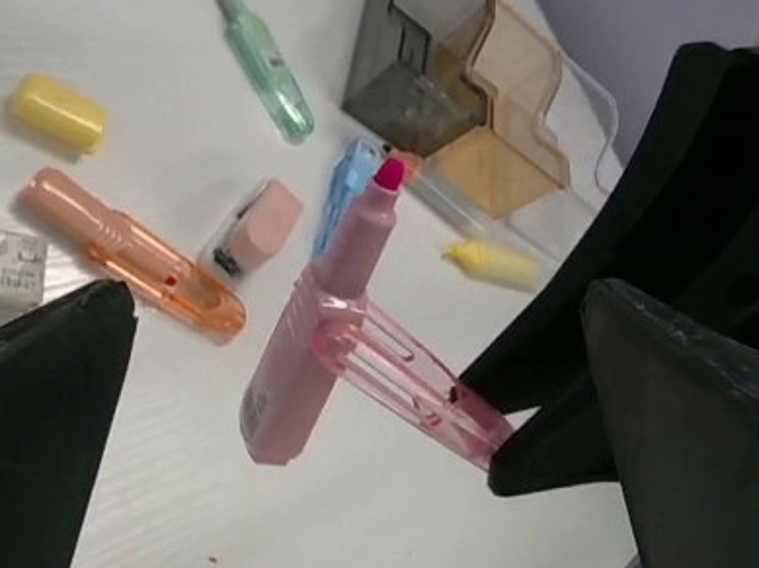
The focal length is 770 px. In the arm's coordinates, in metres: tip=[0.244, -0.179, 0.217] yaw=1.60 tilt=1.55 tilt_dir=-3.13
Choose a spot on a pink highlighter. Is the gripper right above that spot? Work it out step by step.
Pink highlighter: pixel (330, 336)
Where the gripper would land: (318, 317)
Gap right in the picture ≈ 0.005 m
Gap up in the picture ≈ -0.002 m
Picture right, in the arm's axes = (cos(yaw), sin(yaw)) = (cos(1.60), sin(1.60)) = (-0.029, 1.000)
Picture up, in the arm's axes = (-sin(yaw), cos(yaw)) = (-1.000, -0.029)
Move = gap right × picture right + gap up × picture up = 0.005 × (-0.029, 1.000) + (-0.002) × (-1.000, -0.029) = (0.002, 0.005) m
Goal = tip + move = (0.244, -0.179) + (0.002, 0.005) = (0.246, -0.174) m
Distance to move = √(0.002² + 0.005²) = 0.005 m
Lined up (within 0.02 m)? 0.005 < 0.02, so yes
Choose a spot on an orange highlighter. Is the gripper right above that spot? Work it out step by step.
Orange highlighter: pixel (118, 243)
Where the gripper would land: (318, 317)
Gap right in the picture ≈ 0.010 m (measured in the arm's xy plane; from this camera angle, the point appears left of the landing spot)
Gap up in the picture ≈ 0.119 m
Picture right, in the arm's axes = (cos(yaw), sin(yaw)) = (cos(1.60), sin(1.60)) = (-0.029, 1.000)
Picture up, in the arm's axes = (-sin(yaw), cos(yaw)) = (-1.000, -0.029)
Move = gap right × picture right + gap up × picture up = 0.010 × (-0.029, 1.000) + 0.119 × (-1.000, -0.029) = (-0.119, 0.007) m
Goal = tip + move = (0.244, -0.179) + (-0.119, 0.007) = (0.125, -0.172) m
Distance to move = √((-0.119)² + 0.007²) = 0.119 m
Lined up (within 0.02 m)? 0.119 ≥ 0.02, so no
